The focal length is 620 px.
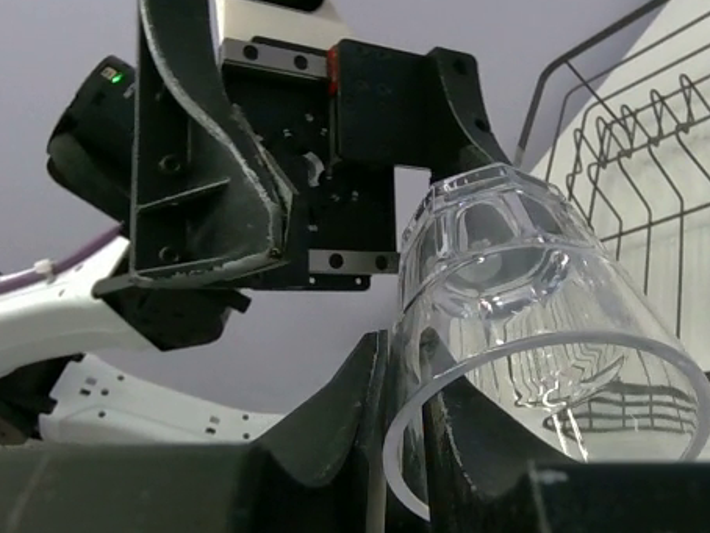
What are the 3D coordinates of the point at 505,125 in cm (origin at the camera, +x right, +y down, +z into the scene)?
(19.5, -18.1, 77.8)

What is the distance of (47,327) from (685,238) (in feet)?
1.656

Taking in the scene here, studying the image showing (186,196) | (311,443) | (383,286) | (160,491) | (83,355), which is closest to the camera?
(160,491)

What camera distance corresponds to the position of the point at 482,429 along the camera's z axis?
85 millimetres

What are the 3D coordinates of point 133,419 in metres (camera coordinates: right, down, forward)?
(-0.179, 0.125, 0.517)

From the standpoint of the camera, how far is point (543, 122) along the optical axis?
78.1cm

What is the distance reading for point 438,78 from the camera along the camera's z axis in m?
0.243

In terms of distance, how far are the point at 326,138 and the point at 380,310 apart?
0.627m

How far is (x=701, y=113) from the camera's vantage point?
1.900 ft

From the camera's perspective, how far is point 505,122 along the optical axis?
30.58 inches

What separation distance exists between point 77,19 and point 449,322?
0.666 meters

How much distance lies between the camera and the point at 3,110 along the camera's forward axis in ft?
2.196

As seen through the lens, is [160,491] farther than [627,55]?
No

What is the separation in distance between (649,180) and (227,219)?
0.535m

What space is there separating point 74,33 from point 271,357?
0.450 meters

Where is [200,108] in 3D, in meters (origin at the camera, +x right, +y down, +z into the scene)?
(-0.042, -0.044, 0.174)

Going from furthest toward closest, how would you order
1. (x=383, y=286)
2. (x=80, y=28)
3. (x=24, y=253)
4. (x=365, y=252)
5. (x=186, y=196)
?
(x=383, y=286), (x=24, y=253), (x=80, y=28), (x=365, y=252), (x=186, y=196)

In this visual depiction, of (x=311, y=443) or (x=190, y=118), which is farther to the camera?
(x=190, y=118)

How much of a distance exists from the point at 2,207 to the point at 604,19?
2.453 ft

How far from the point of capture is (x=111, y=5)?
0.647 metres

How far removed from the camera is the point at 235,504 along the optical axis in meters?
0.033

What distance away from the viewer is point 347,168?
240mm

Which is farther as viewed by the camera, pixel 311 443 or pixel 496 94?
pixel 496 94
